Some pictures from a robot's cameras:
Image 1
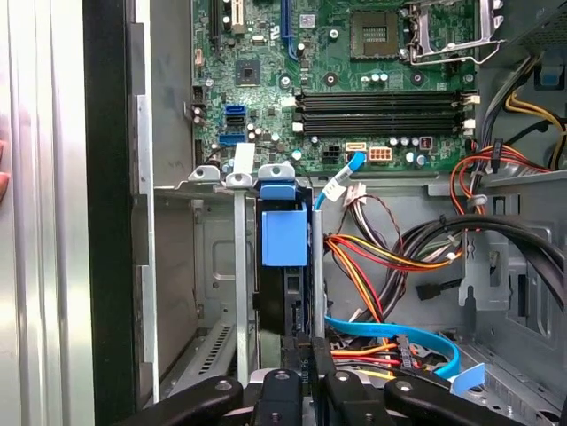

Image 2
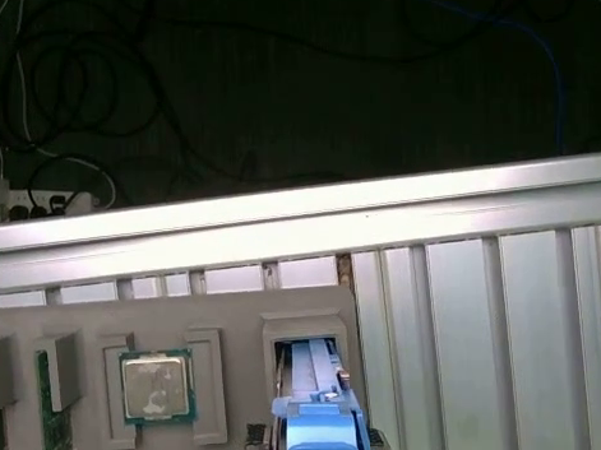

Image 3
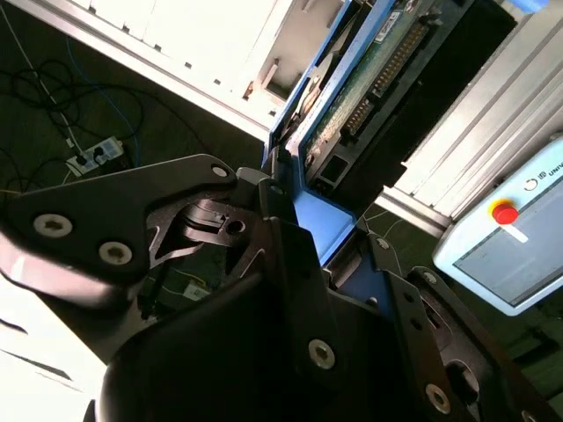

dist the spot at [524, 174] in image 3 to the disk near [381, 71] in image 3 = 45.5 centimeters
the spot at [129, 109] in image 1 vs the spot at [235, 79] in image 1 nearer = the spot at [129, 109] in image 1
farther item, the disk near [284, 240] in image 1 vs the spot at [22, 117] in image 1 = the spot at [22, 117] in image 1
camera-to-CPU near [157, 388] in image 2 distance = 24.9 centimeters
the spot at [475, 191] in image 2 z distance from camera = 27.4 centimeters
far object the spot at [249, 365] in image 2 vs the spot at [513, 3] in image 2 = the spot at [513, 3] in image 2
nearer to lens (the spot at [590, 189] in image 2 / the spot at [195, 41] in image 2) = the spot at [590, 189] in image 2
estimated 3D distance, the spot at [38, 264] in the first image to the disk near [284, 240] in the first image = 28.5 centimeters
